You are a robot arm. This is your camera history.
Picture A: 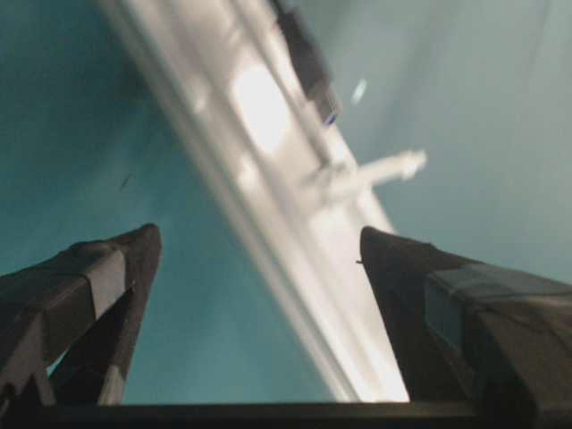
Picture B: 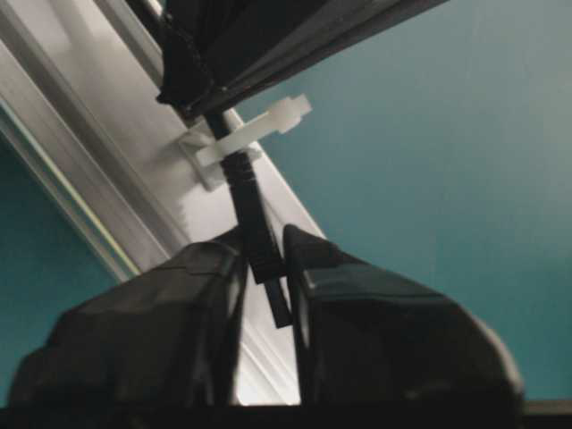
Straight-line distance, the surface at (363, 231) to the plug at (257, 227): 9.0 cm.
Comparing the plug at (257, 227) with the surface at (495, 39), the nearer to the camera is the plug at (257, 227).
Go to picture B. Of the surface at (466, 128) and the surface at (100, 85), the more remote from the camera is the surface at (466, 128).
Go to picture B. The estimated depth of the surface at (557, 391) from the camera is 27.7 cm.
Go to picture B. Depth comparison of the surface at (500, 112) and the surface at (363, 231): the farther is the surface at (500, 112).
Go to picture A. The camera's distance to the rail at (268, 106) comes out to 24.7 cm.
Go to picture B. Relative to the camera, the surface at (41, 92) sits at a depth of 15.6 cm.
